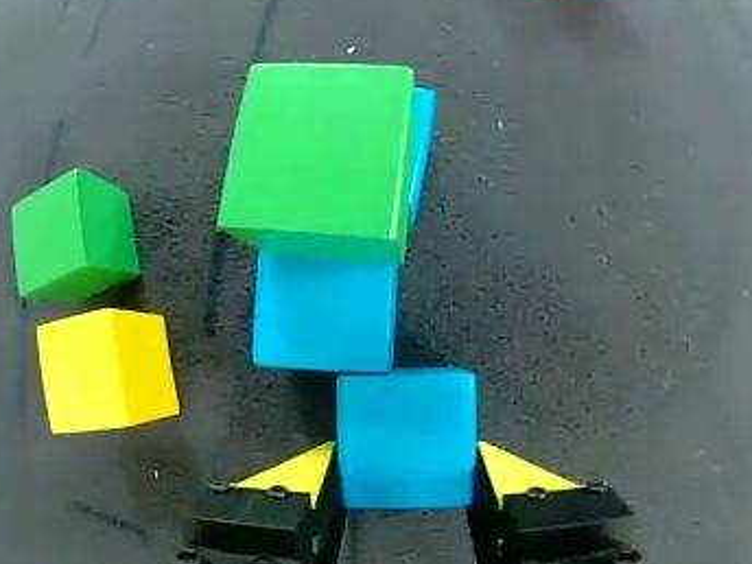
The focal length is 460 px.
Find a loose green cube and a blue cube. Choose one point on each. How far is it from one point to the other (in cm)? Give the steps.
Loose green cube: at (75, 235), depth: about 10.0 cm
Blue cube: at (407, 436), depth: about 9.8 cm
Offset in the image plane: about 10.1 cm
Depth offset = 10.0 - 9.8 = 0.2 cm
Total distance = sqrt(offset in the image plane^2 + depth offset^2) = sqrt(10.1^2 + 0.2^2) = 10.1 cm
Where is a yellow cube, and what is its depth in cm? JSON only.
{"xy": [103, 370], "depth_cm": 9.6}
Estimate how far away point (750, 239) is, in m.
0.127
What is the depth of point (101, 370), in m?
0.096
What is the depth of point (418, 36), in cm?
13.7
